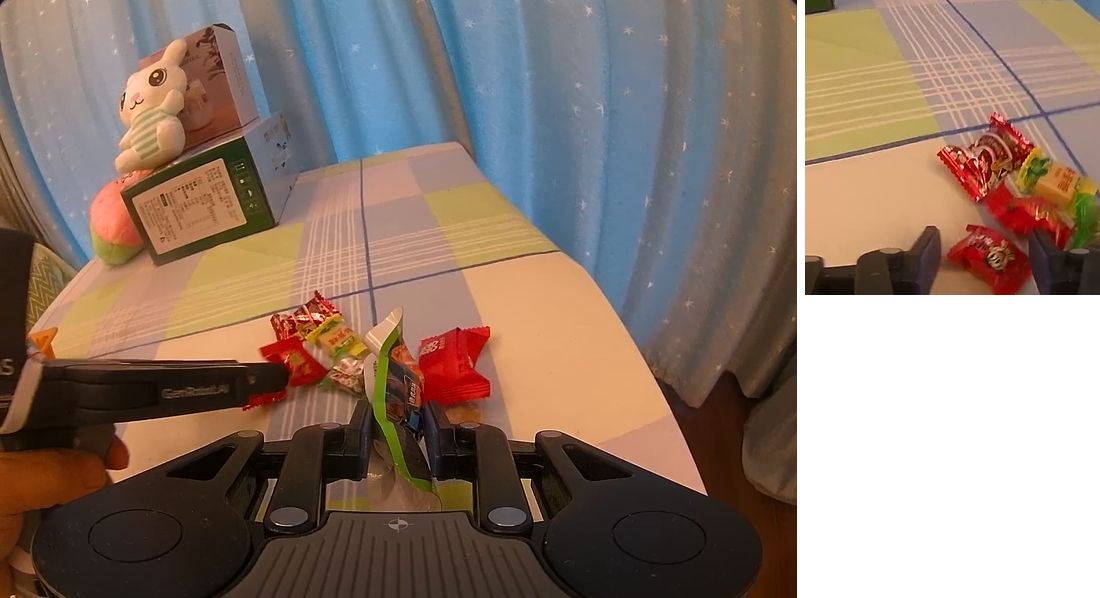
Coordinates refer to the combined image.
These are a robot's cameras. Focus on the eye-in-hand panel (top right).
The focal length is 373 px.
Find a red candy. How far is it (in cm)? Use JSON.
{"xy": [989, 262], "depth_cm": 15.3}
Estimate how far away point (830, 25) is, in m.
0.288
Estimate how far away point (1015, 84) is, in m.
0.270
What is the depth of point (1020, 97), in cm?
26.1
